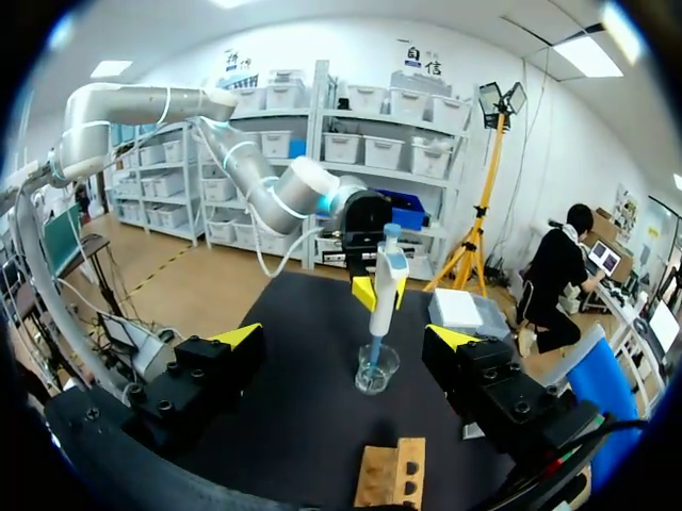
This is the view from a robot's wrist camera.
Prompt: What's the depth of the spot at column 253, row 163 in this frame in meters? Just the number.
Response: 0.45

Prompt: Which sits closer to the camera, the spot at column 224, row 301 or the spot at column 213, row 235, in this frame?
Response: spot at column 224, row 301

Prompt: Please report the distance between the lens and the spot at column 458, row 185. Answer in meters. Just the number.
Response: 1.53

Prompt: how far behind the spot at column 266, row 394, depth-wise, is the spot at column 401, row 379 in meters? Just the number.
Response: 0.06

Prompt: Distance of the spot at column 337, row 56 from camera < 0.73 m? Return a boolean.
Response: false

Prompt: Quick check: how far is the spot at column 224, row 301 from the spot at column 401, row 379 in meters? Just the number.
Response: 1.53

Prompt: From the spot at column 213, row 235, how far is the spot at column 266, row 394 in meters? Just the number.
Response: 2.16

